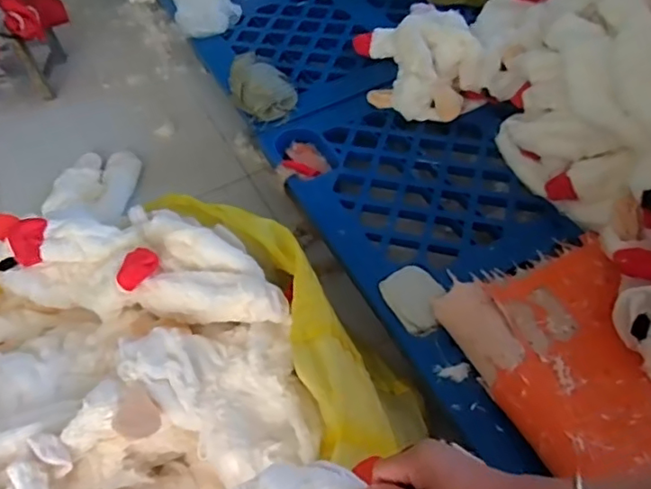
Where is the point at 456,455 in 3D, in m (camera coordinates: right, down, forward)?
(0.114, 0.181, 0.511)

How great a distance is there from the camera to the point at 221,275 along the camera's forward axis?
996mm

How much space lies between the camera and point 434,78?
1346 mm

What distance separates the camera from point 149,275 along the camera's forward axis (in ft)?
3.25

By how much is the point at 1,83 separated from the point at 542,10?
1.62 metres

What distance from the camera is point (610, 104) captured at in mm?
1037

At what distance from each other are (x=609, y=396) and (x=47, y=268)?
3.261 ft

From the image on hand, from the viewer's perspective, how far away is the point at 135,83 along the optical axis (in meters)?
1.85

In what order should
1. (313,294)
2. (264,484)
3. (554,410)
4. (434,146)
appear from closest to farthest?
(264,484) < (554,410) < (313,294) < (434,146)

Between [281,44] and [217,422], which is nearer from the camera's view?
[217,422]

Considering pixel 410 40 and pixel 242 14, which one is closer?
pixel 410 40

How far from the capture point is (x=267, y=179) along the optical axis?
1492 millimetres

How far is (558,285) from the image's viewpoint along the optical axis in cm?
104.3

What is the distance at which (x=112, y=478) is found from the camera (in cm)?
89.2

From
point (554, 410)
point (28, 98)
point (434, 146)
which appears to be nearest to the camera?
point (554, 410)

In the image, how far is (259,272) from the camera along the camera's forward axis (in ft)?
3.39

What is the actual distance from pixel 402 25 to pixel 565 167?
1.872 ft

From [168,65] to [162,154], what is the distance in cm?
42.5

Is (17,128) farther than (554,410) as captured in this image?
Yes

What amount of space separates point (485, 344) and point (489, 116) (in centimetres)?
65.3

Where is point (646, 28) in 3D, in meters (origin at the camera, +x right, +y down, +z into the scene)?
(0.575, -0.388, 1.010)

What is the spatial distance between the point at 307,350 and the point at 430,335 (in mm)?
229

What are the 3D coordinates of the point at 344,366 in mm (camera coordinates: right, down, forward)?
(30, 188, 922)
